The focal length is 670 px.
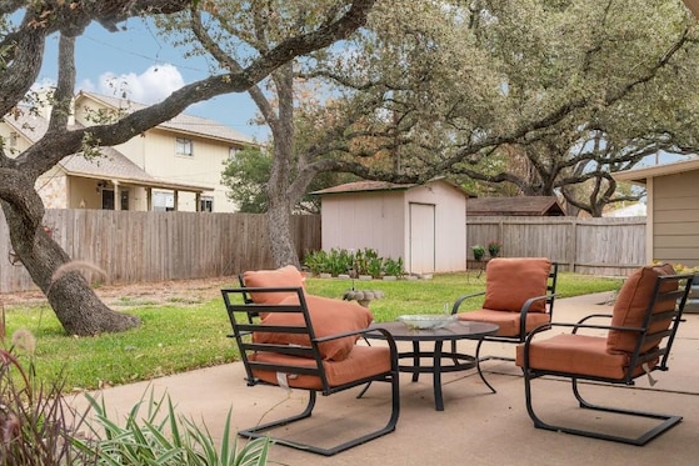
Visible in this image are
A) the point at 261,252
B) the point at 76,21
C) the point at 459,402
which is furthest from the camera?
the point at 261,252

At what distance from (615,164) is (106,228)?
18.0 meters

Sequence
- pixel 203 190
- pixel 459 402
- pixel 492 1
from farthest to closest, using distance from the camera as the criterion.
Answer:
pixel 203 190 → pixel 492 1 → pixel 459 402

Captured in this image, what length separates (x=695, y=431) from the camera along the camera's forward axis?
388 cm

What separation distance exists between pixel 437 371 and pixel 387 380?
0.57 meters

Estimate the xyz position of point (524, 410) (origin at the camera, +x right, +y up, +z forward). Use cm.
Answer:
(117, -118, 443)

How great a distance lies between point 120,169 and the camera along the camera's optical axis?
20.1 m

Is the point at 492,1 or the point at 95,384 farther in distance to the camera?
the point at 492,1

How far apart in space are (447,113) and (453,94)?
0.91 meters

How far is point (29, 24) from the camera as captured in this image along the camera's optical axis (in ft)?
19.0

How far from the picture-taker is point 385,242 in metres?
17.5

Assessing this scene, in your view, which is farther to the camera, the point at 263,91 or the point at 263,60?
the point at 263,91

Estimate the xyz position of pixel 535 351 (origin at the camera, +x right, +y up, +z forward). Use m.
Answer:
(1.13, -0.72, 4.05)

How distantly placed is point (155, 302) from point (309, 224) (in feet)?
29.7

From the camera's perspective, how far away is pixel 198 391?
16.4ft

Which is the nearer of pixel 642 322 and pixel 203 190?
pixel 642 322

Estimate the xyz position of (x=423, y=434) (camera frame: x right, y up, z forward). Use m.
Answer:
(0.43, -1.18, 3.89)

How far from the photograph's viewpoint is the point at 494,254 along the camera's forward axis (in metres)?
19.9

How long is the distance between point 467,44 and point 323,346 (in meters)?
12.0

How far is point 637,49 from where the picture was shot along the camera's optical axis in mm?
15286

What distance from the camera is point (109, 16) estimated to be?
5855 millimetres

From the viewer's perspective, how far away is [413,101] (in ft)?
49.9

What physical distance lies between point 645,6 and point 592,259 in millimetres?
7012
